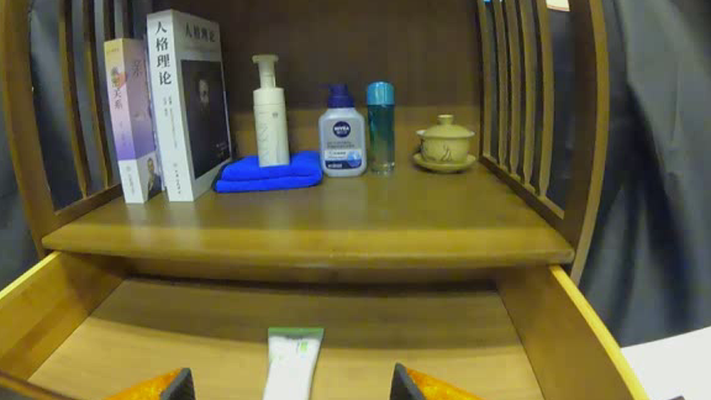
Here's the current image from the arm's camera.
What is the depth value of the blue cloth at (270,173)? Answer in a sentence.

The blue cloth at (270,173) sits about 486 mm away.

Estimate the true distance between the saucer at (444,167) and the slim teal bottle at (379,126). Tell me briefly.

Looks like 107 mm.

Of the countertop at (314,231) and the white pump bottle at (270,112), which one is farther from the camera? Answer in a sentence.

The white pump bottle lies farther out.

